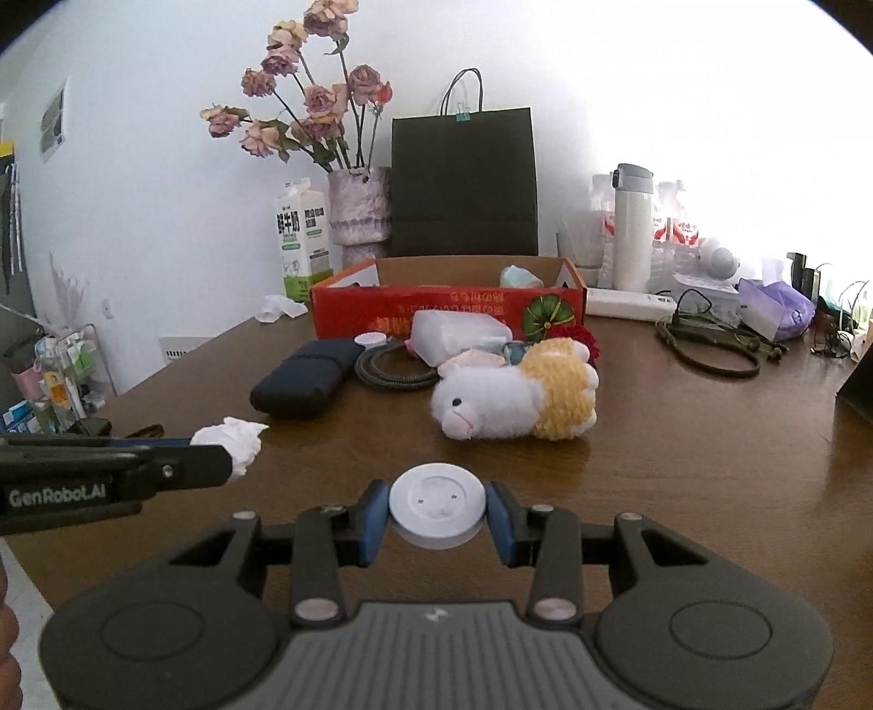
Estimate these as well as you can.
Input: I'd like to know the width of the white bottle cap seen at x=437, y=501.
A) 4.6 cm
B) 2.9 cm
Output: B
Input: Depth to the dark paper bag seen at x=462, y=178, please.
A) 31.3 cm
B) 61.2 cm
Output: B
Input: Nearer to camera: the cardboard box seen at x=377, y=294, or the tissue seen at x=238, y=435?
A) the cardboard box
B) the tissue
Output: B
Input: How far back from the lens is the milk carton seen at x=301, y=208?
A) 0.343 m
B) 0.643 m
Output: B
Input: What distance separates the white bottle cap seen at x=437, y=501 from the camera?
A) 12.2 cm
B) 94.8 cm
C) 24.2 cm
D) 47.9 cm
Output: A
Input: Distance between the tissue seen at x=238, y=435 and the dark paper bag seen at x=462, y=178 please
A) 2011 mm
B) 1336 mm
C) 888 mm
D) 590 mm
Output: D
